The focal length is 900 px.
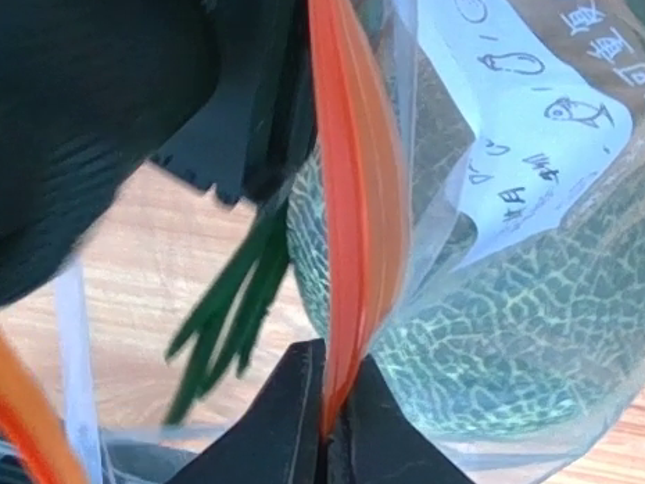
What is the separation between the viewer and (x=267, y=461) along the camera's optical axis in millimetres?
95

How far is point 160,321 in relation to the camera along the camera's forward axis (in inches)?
17.31

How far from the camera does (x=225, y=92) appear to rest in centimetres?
18.5

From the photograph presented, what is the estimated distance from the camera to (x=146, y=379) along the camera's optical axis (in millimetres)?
455

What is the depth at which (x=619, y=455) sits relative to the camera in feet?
1.169

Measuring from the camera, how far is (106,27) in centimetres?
14.8

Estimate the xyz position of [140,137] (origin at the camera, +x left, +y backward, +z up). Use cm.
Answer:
(3.3, -16.2, 1.9)

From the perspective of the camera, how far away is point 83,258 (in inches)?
17.56

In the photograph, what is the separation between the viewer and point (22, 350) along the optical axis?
482 millimetres

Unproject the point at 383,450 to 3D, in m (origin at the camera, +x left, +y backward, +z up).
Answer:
(-0.007, -0.098, -0.023)
